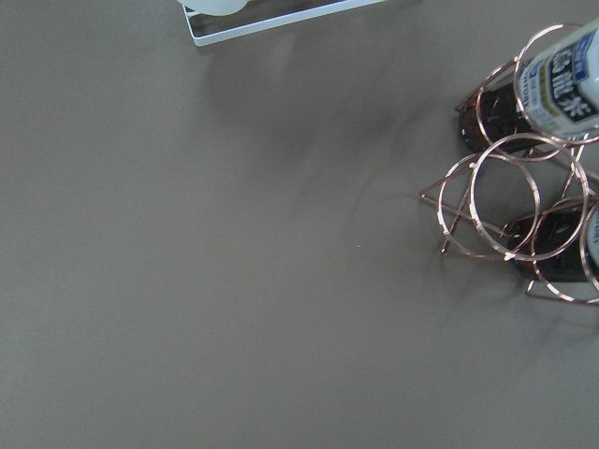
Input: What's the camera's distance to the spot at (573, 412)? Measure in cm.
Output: Somewhere near 41.1 centimetres.
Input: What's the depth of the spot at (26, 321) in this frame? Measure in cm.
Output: Approximately 38.5 centimetres.
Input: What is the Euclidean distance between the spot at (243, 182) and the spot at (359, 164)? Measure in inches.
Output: Best guess: 4.4 inches.
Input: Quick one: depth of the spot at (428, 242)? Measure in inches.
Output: It's about 16.3 inches away.
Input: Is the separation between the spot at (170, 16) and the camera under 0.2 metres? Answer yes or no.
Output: No.
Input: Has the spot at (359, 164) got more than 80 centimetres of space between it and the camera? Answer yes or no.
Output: No.
